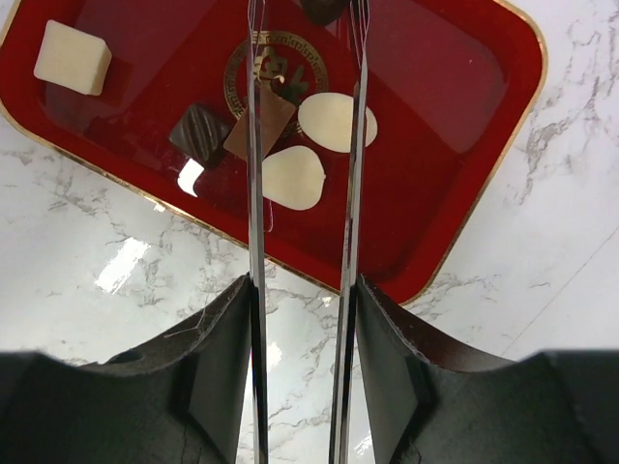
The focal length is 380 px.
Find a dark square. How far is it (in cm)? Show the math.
Location: (200, 131)
Edge pixels: (180, 119), (224, 151)
Size in pixels = sqrt((224 - 180)**2 + (151 - 119)**2) = 54 px
True size ~ 2.6 cm
Distance = focal length * true size / size in pixels = 380 * 2.6 / 54 = 18.3 cm
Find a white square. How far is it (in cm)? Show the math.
Location: (73, 57)
Edge pixels: (64, 87), (82, 32)
Size in pixels = sqrt((82 - 64)**2 + (87 - 32)**2) = 58 px
True size ~ 2.7 cm
Distance = focal length * true size / size in pixels = 380 * 2.7 / 58 = 17.7 cm
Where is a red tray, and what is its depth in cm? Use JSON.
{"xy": [464, 116], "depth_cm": 20.7}
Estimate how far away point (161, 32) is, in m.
0.194
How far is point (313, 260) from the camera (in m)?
0.210
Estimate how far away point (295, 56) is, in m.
0.199
